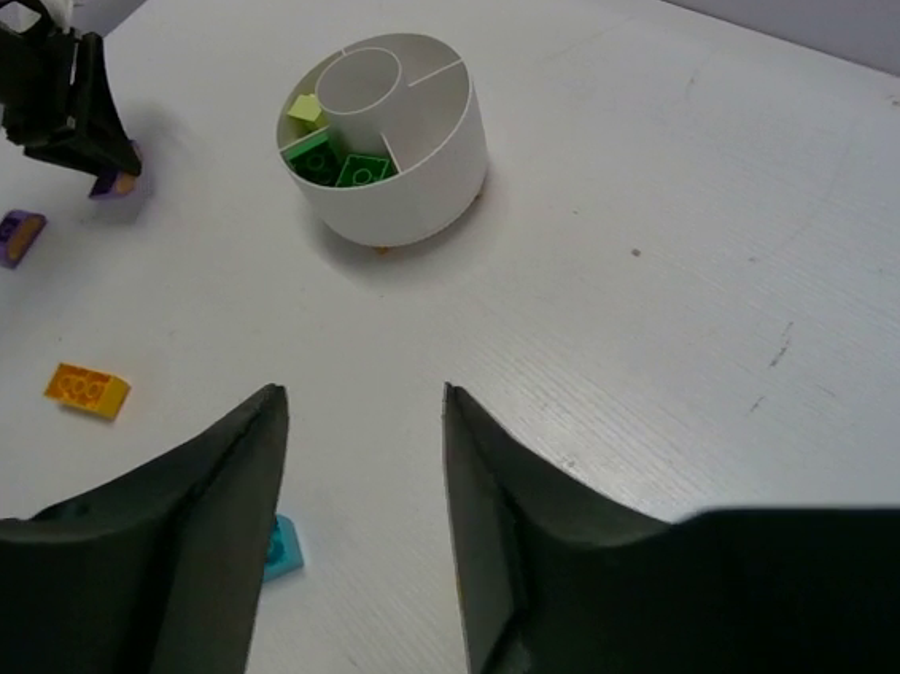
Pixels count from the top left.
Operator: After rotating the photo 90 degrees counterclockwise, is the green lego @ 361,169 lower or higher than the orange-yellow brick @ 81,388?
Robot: Higher.
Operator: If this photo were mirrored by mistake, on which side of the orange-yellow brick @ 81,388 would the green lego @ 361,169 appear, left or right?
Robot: Left.
